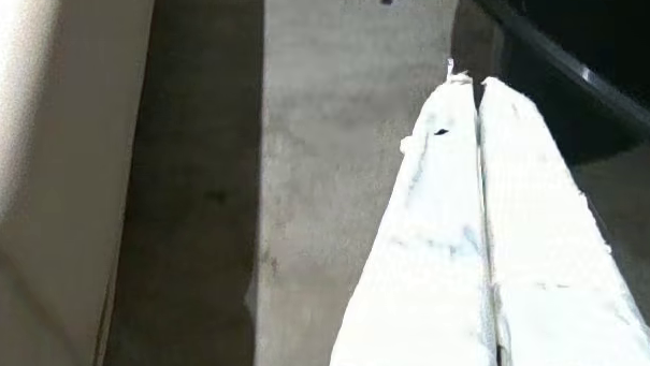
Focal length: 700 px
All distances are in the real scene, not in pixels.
Q1. dist the point at 195,159 to the point at 441,4? No need to be exact.
A1. About 45 centimetres

Q2. In this picture, how far from the camera is the point at 81,224? No need to be exact.
A2. About 52 centimetres

Q3. camera to the point at 153,254 longer than camera to the point at 347,88?
A3. No

Q4. Give the depth of the point at 179,264 relative to the camera. No need to be exact.
A4. About 81 centimetres

Q5. Depth estimate for the point at 18,239, please. No need to be exact.
A5. About 40 centimetres

